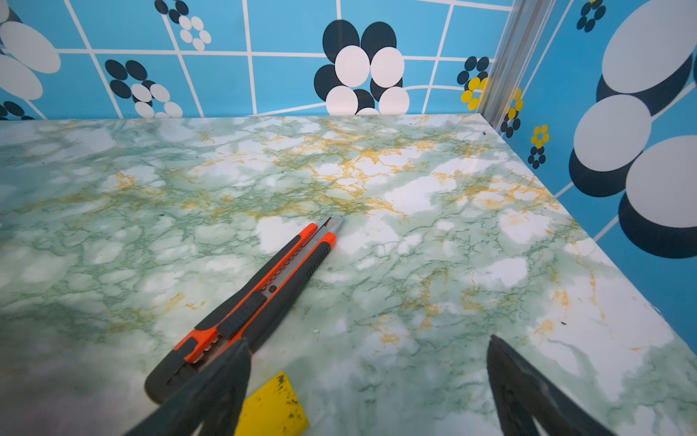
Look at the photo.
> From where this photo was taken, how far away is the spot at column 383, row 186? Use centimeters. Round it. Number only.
28
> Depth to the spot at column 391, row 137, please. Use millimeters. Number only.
353
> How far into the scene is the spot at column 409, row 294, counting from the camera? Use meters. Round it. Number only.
0.20
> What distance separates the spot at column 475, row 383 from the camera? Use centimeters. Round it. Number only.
16
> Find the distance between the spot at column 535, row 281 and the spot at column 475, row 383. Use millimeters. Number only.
103
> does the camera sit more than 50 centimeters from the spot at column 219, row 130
No.
